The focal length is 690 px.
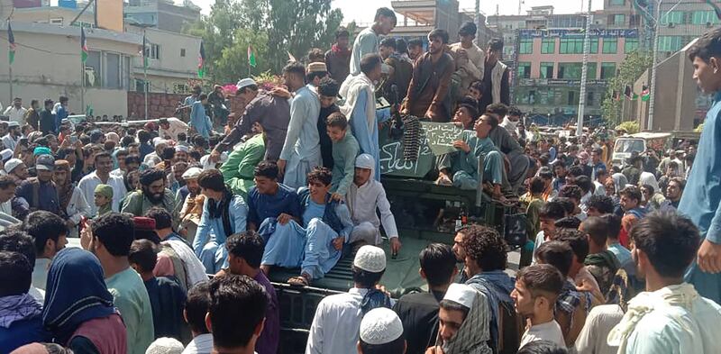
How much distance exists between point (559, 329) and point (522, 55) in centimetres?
7586

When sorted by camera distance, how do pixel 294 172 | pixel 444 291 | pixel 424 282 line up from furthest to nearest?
pixel 294 172 > pixel 424 282 > pixel 444 291

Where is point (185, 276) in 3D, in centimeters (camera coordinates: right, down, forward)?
(-124, 70, 492)

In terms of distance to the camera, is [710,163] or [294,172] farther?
[294,172]

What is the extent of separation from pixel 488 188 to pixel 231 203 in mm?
2610

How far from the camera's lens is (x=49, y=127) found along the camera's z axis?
1652 cm

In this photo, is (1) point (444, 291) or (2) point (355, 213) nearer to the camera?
(1) point (444, 291)

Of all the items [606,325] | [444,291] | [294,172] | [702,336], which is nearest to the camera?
[702,336]

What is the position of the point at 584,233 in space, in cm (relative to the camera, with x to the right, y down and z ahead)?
(154, 39, 478)

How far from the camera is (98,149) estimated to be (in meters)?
10.6

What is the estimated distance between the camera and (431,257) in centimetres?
422

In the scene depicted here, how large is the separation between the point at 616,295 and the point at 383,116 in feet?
12.8

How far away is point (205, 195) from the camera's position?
20.9 feet

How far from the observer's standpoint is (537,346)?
2885 mm

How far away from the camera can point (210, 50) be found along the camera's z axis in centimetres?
5066

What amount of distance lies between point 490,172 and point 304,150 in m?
1.96

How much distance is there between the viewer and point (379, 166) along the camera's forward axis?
739cm

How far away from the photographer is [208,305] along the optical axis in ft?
10.9

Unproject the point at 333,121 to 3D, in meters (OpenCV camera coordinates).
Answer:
(-0.26, -0.53, 6.56)

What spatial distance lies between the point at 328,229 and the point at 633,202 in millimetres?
3855

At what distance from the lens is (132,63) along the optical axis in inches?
1359

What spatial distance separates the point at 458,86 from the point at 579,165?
504cm

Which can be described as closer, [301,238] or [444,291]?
[444,291]
